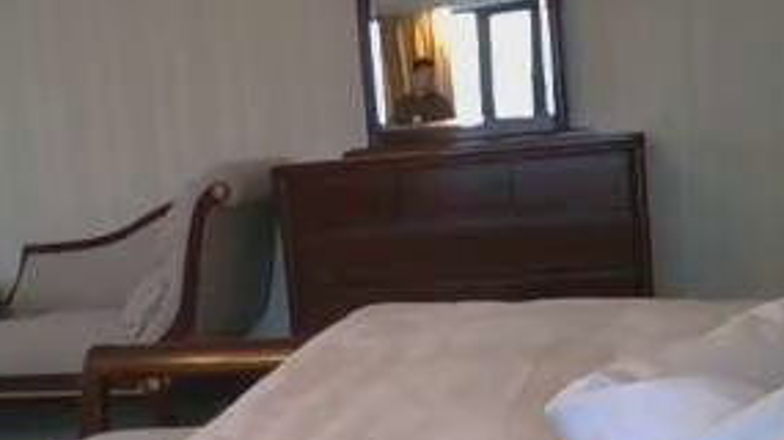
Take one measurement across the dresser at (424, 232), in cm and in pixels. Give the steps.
Physical size ≈ 107.8 cm
Endpoints: (287, 249), (645, 206)
Apparent size = sqrt((645 - 287)^2 + (249 - 206)^2) = 361 px
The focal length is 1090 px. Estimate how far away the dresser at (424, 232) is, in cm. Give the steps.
Depth = focal length * physical size / apparent size = 1090 * 107.8 / 361 = 325.5 cm
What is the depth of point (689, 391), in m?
0.49
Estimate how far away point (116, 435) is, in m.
1.88
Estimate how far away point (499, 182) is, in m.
3.19
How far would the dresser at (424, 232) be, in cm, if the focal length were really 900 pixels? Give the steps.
Depth = focal length * physical size / apparent size = 900 * 107.8 / 361 = 268.8 cm
